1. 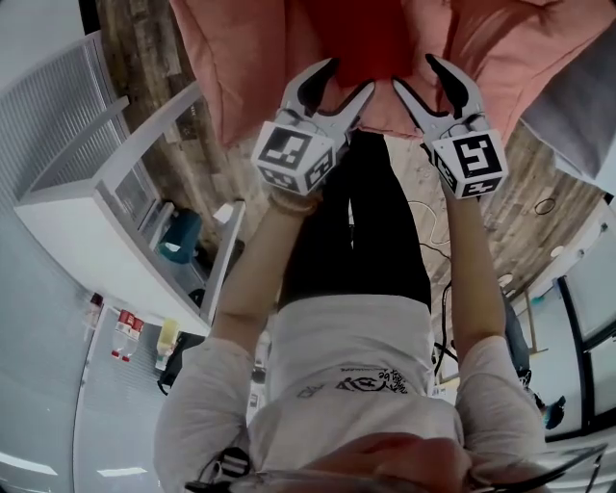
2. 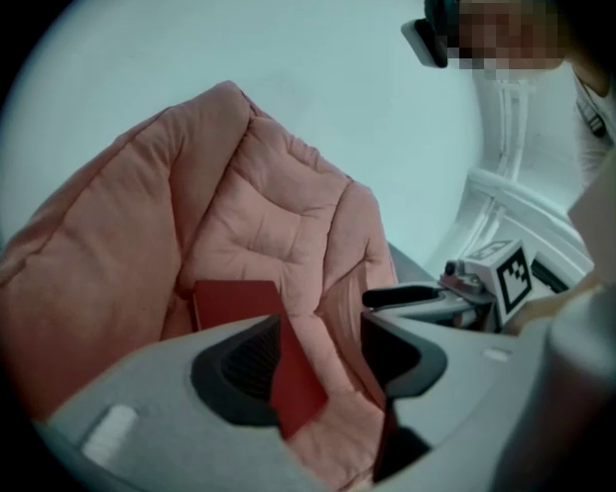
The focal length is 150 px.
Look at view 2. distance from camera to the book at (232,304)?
Its depth is about 0.229 metres.
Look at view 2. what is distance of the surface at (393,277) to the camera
0.384 metres, roughly.
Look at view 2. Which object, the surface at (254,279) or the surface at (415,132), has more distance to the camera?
It would be the surface at (415,132).
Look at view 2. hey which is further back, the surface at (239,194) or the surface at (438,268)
My answer is the surface at (438,268).
